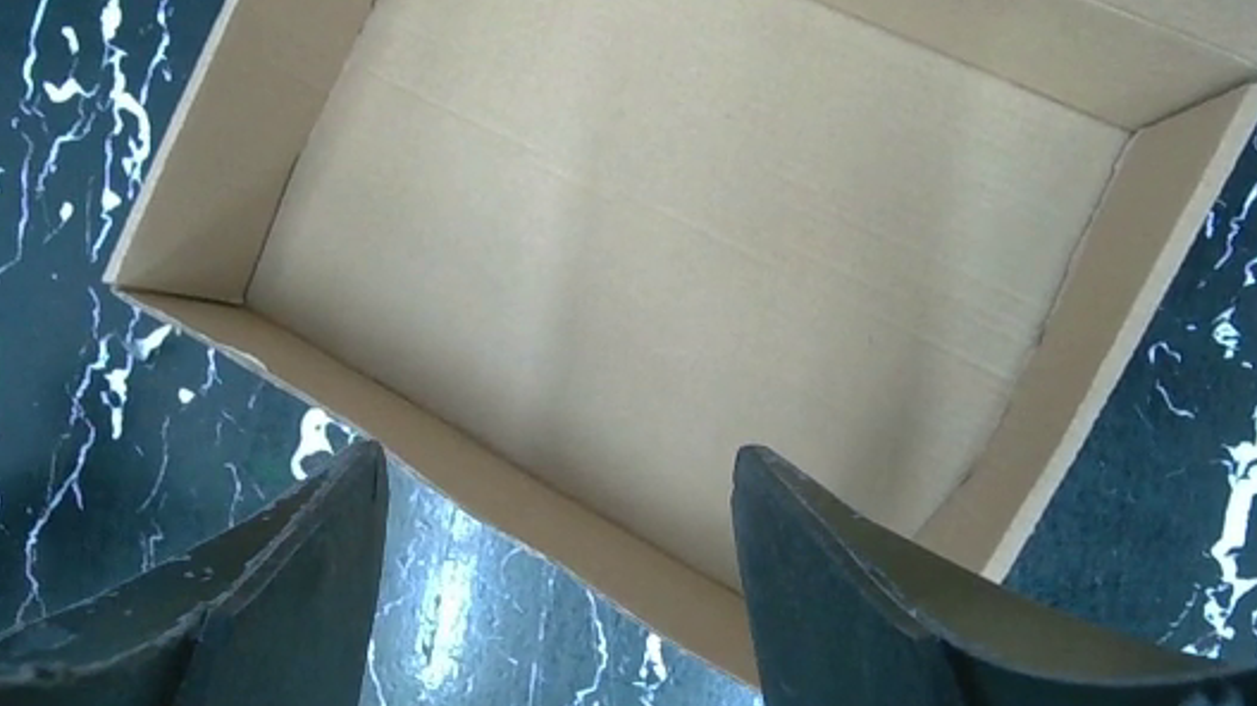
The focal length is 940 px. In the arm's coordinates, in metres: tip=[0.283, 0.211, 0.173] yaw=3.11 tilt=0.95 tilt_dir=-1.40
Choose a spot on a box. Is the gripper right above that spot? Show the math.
Box: at (657, 115)
Going straight down, the gripper lands at: (698, 427)
Error right in the picture ≈ -0.011 m
Error up in the picture ≈ 0.103 m
Picture right, in the arm's axes = (cos(yaw), sin(yaw)) = (cos(3.11), sin(3.11)) = (-1.000, 0.032)
Picture up, in the arm's axes = (-sin(yaw), cos(yaw)) = (-0.032, -1.000)
Move = error right * picture right + error up * picture up = -0.011 * (-1.000, 0.032) + 0.103 * (-0.032, -1.000) = (0.008, -0.103) m
Target = tip + move = (0.283, 0.211) + (0.008, -0.103) = (0.291, 0.108) m
Distance to move = sqrt(0.008^2 + (-0.103)^2) = 0.103 m
Lined up (within 0.02 m)? 0.103 >= 0.02, so no
